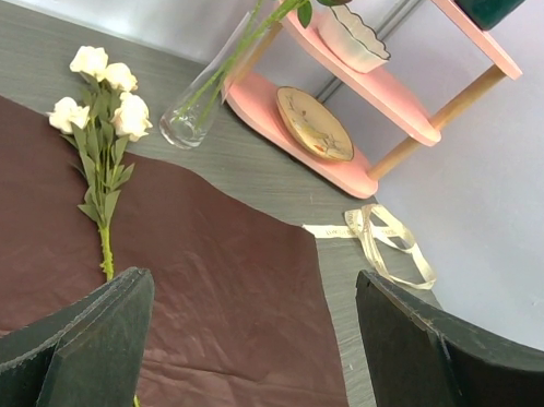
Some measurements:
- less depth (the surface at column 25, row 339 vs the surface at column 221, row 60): surface at column 25, row 339
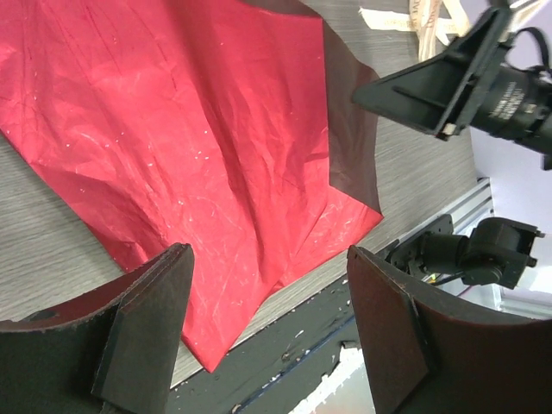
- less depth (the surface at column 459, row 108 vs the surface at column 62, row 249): surface at column 62, row 249
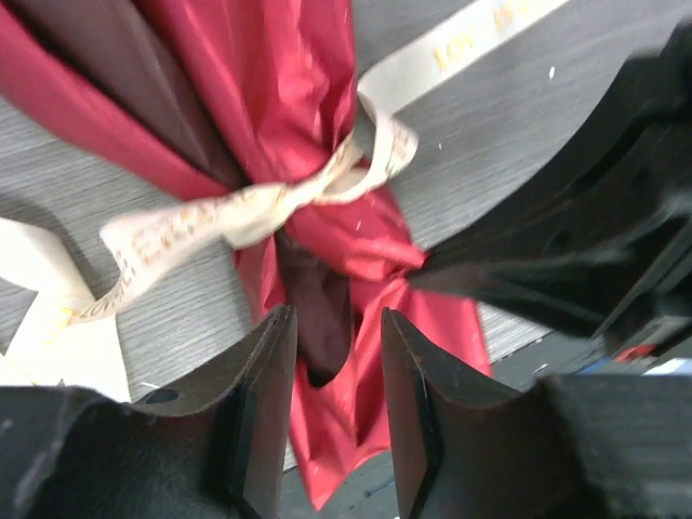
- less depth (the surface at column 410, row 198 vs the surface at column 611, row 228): surface at column 611, row 228
